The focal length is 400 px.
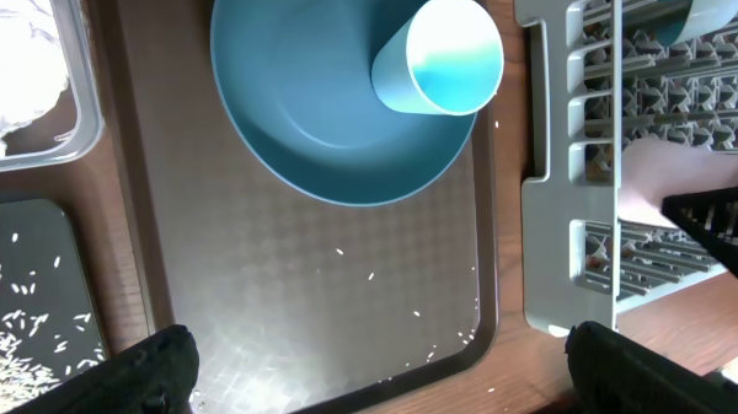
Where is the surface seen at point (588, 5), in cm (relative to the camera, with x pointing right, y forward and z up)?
(18.6, 32.9, 17.1)

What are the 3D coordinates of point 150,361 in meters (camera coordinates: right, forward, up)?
(-0.043, 0.079, -0.030)

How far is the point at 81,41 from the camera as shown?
0.574 feet

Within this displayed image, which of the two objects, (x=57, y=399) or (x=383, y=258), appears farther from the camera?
(x=383, y=258)

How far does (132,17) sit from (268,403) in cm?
30.0

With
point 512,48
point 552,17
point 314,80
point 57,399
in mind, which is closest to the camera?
point 57,399

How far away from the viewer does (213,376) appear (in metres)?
0.31

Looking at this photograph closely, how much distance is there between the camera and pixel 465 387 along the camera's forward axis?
0.41m

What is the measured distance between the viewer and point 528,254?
417 millimetres

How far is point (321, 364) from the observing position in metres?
0.34

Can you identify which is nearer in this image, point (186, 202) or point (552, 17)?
point (186, 202)

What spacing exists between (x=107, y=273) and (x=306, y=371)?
169 millimetres

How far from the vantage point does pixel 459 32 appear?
28.6cm

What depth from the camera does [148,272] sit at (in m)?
0.28

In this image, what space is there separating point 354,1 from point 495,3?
5.83 inches

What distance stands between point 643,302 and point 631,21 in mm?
324

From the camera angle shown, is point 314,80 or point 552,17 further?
point 552,17

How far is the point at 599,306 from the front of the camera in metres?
0.35

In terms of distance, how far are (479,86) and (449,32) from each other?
0.05m

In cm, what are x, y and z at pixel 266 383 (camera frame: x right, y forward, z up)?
(-8.3, 32.4, -14.3)

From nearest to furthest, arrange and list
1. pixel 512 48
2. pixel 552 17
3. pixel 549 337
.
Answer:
pixel 552 17 < pixel 512 48 < pixel 549 337

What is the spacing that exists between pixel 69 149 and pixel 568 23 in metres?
0.37

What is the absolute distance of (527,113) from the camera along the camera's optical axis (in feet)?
1.33
